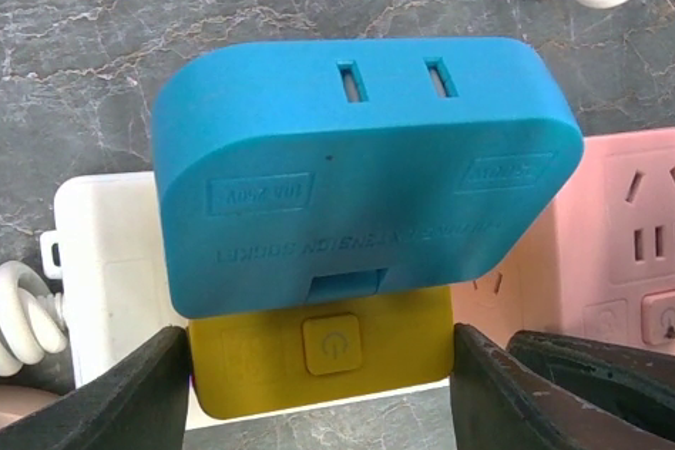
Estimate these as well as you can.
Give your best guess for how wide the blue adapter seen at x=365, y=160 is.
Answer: 59 mm
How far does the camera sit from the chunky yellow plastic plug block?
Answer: 129 mm
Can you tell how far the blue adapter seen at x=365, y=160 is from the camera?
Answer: 82 mm
